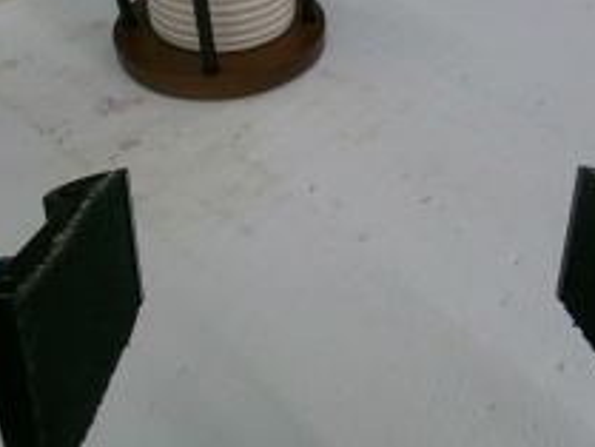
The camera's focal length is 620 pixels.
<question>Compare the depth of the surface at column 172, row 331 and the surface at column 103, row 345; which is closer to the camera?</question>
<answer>the surface at column 103, row 345</answer>
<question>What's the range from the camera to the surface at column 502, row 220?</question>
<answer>approximately 23.2 centimeters</answer>
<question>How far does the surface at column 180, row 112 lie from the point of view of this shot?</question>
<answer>approximately 28.2 centimeters</answer>
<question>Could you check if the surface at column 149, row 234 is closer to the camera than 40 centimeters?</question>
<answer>yes</answer>
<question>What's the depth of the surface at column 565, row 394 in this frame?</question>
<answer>approximately 18.3 centimeters</answer>
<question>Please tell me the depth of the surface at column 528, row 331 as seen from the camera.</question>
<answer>approximately 19.9 centimeters</answer>
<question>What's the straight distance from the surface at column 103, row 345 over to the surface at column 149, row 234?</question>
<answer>approximately 13.8 centimeters</answer>
